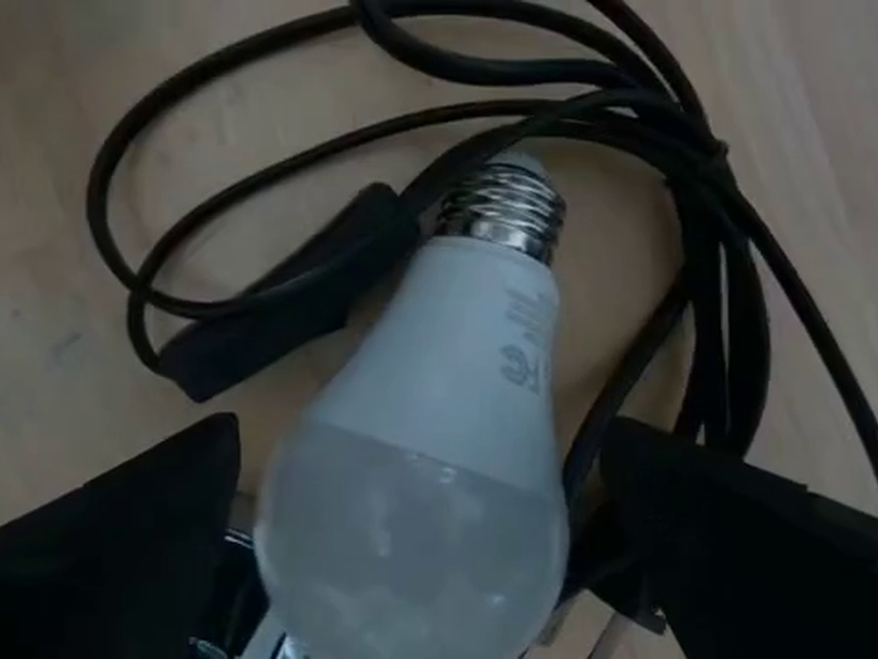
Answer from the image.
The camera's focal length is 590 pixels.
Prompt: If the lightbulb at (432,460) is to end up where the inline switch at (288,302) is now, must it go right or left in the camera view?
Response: left

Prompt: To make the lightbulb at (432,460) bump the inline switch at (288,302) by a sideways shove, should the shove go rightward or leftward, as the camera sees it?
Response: leftward

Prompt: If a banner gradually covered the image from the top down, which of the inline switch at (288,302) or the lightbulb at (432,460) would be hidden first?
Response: the inline switch

